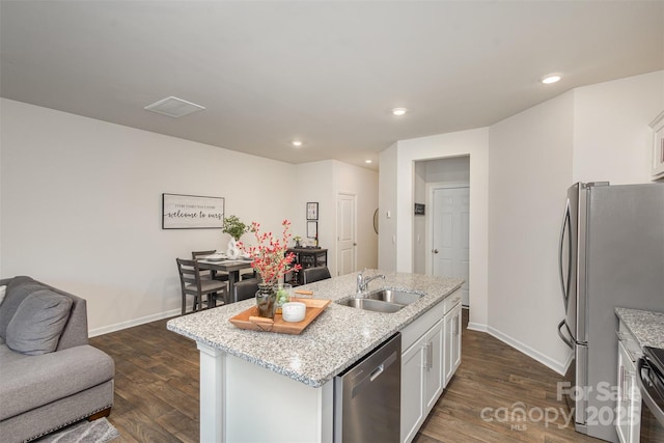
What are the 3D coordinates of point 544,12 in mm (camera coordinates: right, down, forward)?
(1228, -1207, 1799)

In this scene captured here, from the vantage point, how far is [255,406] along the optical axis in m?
1.41

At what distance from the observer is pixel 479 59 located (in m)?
2.33

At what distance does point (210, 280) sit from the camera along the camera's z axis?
4277 mm

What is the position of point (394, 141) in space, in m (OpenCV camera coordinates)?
(0.96, -1.22, 4.73)

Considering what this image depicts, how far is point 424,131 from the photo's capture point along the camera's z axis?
4.22 meters

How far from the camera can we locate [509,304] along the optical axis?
3.65 m

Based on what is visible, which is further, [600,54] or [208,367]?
[600,54]

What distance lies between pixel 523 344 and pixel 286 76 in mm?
3657

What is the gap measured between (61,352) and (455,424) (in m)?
2.86

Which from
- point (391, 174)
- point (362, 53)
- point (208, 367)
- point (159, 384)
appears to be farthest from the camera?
point (391, 174)

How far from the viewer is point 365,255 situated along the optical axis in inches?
283

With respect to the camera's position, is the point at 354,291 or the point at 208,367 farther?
the point at 354,291

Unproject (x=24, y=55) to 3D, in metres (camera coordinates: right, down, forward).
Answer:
(-2.28, -1.23, 2.30)

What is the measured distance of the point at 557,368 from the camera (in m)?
2.94

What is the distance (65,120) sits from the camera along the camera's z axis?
3.53 metres

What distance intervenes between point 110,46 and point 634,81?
4.10m

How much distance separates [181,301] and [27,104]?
295 centimetres

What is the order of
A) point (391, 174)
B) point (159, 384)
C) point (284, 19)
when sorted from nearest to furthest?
point (284, 19), point (159, 384), point (391, 174)

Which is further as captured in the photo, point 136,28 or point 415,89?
point 415,89

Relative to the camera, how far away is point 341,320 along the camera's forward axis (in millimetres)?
1750

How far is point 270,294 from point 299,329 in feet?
0.84

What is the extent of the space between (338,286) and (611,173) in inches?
100
